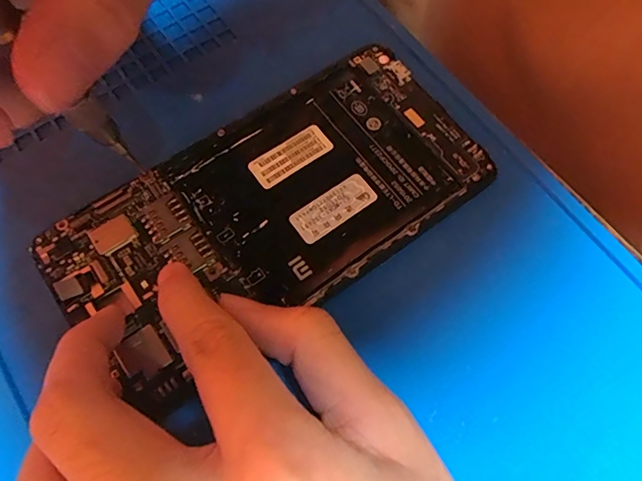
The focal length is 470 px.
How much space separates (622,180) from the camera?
0.22 metres

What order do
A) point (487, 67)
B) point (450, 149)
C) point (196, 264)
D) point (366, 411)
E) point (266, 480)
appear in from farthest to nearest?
point (487, 67)
point (450, 149)
point (196, 264)
point (366, 411)
point (266, 480)

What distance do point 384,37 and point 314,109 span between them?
47mm

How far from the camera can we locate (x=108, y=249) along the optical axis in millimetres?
149

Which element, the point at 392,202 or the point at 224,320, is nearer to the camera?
the point at 224,320

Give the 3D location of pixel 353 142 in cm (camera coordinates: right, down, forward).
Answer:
(1.2, -3.6, 17.1)

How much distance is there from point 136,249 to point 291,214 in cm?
5.2

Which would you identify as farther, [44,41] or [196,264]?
[196,264]

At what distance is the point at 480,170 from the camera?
16.7cm

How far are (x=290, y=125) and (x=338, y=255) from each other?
0.05 meters

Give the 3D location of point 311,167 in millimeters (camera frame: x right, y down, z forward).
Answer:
(-3, -26, 167)

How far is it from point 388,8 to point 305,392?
269mm

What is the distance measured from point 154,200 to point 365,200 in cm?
7.1

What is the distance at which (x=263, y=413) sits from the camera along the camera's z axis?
0.09 m

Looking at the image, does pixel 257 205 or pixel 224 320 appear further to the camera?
pixel 257 205

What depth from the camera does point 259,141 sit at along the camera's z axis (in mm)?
170

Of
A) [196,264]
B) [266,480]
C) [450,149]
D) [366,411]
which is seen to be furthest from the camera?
[450,149]

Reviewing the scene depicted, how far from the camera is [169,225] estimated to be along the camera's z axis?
0.498 feet

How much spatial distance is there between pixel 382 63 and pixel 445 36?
138 mm

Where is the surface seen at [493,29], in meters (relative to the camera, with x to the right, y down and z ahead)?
(0.098, -0.120, 0.269)

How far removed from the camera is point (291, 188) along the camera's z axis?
16.4cm

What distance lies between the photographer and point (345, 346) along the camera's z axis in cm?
12.2

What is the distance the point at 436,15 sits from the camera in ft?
0.95
